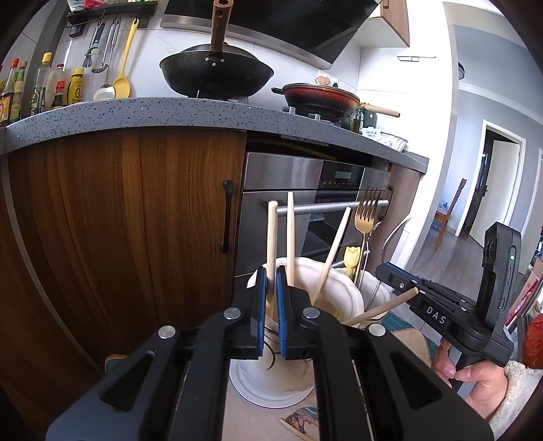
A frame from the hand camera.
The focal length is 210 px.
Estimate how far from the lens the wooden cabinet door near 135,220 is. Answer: About 0.303 m
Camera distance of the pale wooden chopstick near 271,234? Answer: About 0.138 m
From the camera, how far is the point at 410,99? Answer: About 0.836 m
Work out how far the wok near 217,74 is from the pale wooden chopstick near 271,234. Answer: About 0.492 m
